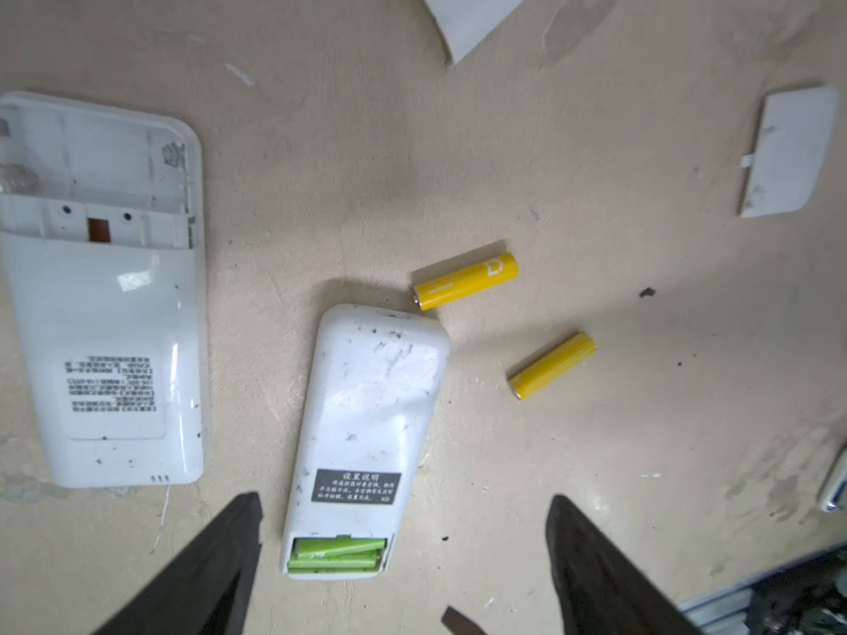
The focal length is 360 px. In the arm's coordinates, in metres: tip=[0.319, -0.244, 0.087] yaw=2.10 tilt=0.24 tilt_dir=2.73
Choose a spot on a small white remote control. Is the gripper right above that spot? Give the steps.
Small white remote control: pixel (369, 399)
Going straight down, the gripper lands at: (371, 397)
Error right in the image ≈ -0.001 m
Error up in the image ≈ -0.001 m
Image right, in the arm's axes = (cos(yaw), sin(yaw)) = (cos(2.10), sin(2.10)) = (-0.505, 0.863)
Image up, in the arm's axes = (-sin(yaw), cos(yaw)) = (-0.863, -0.505)
Move = error right × image right + error up × image up = -0.001 × (-0.505, 0.863) + (-0.001) × (-0.863, -0.505) = (0.001, 0.000) m
Goal = tip + move = (0.319, -0.244) + (0.001, 0.000) = (0.320, -0.244) m
Distance to move = √(0.001² + 0.000²) = 0.001 m
Lined up (within 0.02 m)? 0.001 < 0.02, so yes
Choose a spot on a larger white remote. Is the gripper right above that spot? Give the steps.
Larger white remote: pixel (104, 287)
Going straight down, the gripper lands at: (371, 397)
Error right in the image ≈ -0.083 m
Error up in the image ≈ 0.047 m
Image right, in the arm's axes = (cos(yaw), sin(yaw)) = (cos(2.10), sin(2.10)) = (-0.505, 0.863)
Image up, in the arm's axes = (-sin(yaw), cos(yaw)) = (-0.863, -0.505)
Move = error right × image right + error up × image up = -0.083 × (-0.505, 0.863) + 0.047 × (-0.863, -0.505) = (0.001, -0.095) m
Goal = tip + move = (0.319, -0.244) + (0.001, -0.095) = (0.320, -0.339) m
Distance to move = √(0.001² + (-0.095)²) = 0.095 m
Lined up (within 0.02 m)? 0.095 ≥ 0.02, so no
